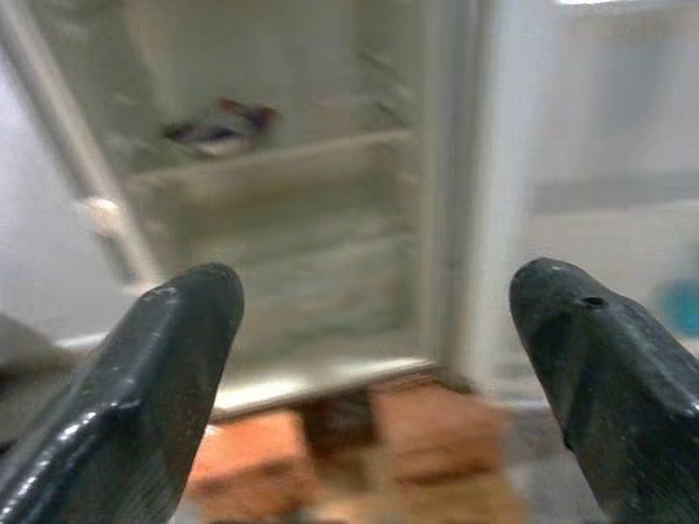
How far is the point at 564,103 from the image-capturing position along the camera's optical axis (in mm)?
406

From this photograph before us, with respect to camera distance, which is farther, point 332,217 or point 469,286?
point 332,217

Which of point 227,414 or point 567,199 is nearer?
point 567,199

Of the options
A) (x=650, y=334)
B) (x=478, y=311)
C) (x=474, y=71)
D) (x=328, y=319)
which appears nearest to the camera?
(x=650, y=334)

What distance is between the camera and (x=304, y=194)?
0.87 m

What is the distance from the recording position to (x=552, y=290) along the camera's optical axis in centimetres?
8.6

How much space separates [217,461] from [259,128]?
521 millimetres

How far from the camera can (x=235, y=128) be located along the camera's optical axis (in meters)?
0.57

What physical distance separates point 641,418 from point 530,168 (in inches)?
16.18

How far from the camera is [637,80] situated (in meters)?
0.40

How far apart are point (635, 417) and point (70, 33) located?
1.949 feet

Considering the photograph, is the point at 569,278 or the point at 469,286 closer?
the point at 569,278

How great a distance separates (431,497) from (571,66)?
77.5 centimetres

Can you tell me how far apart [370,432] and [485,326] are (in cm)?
40.0

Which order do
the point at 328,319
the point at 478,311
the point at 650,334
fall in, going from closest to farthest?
the point at 650,334 < the point at 478,311 < the point at 328,319

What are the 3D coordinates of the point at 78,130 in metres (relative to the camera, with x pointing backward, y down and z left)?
(-0.460, -0.135, 0.283)

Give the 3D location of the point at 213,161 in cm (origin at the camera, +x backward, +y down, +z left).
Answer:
(-56.6, -12.7, 17.5)

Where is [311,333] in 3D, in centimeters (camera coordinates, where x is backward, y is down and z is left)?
(-82.3, 13.4, 7.3)

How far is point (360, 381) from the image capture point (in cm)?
78.9

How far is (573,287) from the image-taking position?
8.2 centimetres

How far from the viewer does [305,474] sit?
31.53 inches

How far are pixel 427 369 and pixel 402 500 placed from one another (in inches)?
10.76

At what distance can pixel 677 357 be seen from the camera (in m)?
0.06
